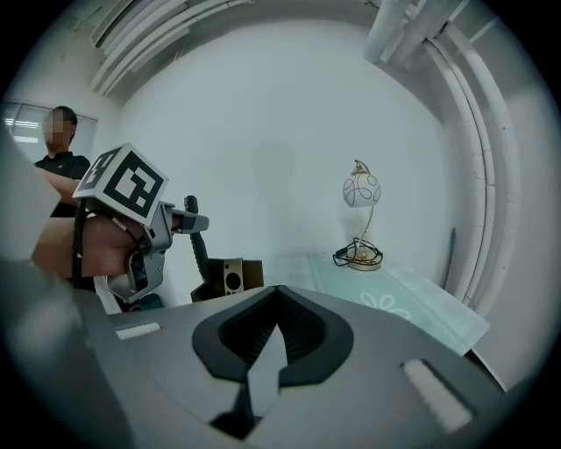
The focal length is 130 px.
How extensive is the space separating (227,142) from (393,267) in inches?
38.74

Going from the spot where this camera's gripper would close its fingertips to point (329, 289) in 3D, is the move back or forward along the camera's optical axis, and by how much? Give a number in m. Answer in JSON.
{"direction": "forward", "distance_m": 0.266}

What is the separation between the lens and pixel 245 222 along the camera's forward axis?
0.69 meters

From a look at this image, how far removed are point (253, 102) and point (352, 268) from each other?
96.7 cm

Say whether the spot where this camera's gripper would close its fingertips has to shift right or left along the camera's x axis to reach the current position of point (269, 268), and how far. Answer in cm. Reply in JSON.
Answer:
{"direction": "left", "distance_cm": 4.0}

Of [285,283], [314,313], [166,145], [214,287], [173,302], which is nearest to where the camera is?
[314,313]

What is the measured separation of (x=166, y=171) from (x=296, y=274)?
103.7 cm

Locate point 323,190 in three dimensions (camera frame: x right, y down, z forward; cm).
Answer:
(21.3, -15.8, 62.0)

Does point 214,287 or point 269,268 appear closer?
point 214,287

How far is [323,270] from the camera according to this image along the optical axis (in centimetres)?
49.2

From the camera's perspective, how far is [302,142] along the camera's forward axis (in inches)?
23.41

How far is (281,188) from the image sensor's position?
2.110ft

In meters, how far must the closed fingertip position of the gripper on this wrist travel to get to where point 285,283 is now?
0.36

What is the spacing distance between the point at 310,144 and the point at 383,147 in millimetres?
398

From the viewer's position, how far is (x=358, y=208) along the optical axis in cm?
61.2

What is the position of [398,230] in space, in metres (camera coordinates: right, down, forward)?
(0.655, 0.039, 0.592)

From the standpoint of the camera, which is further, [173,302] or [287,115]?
[173,302]

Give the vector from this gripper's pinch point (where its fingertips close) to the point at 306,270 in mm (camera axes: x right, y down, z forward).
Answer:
(112, 139, 406)

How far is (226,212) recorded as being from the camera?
2.291 ft

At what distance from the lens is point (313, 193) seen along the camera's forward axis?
628mm

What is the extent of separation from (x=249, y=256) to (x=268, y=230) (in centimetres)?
19.1

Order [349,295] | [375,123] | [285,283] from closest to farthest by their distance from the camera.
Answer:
1. [349,295]
2. [285,283]
3. [375,123]

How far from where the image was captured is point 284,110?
1.890 feet

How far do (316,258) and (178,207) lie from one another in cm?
89.0

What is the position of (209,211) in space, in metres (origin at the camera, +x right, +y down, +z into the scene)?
(-0.406, -0.065, 0.711)

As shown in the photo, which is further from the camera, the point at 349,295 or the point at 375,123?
the point at 375,123

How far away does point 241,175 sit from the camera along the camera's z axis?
65.7 cm
